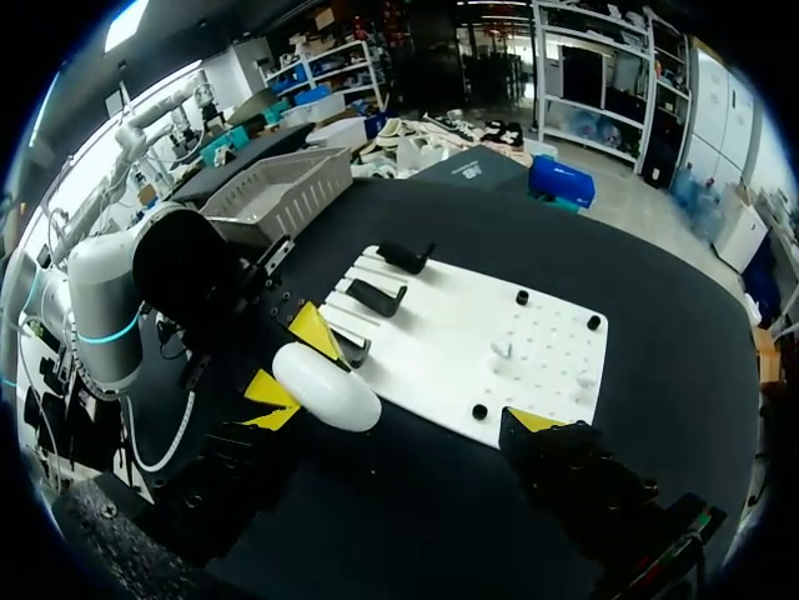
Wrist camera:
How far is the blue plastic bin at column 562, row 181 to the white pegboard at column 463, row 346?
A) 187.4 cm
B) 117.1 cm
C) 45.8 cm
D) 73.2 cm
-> B)
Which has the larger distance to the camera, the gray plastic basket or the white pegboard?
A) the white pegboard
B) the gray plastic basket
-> B)
